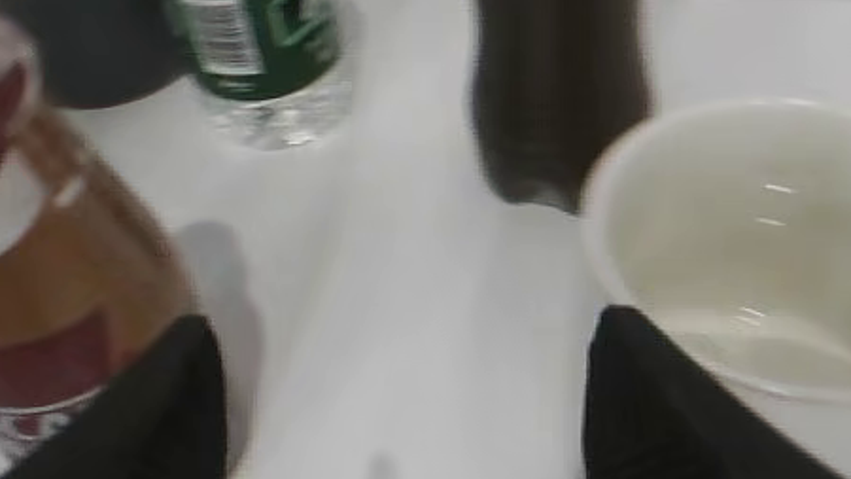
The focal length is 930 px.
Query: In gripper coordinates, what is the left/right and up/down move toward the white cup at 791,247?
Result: right by 9.5 centimetres and down by 3.3 centimetres
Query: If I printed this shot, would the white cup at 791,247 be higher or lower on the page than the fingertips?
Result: higher
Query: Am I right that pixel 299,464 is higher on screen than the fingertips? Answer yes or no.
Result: no
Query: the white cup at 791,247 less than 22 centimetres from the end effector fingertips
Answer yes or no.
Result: yes
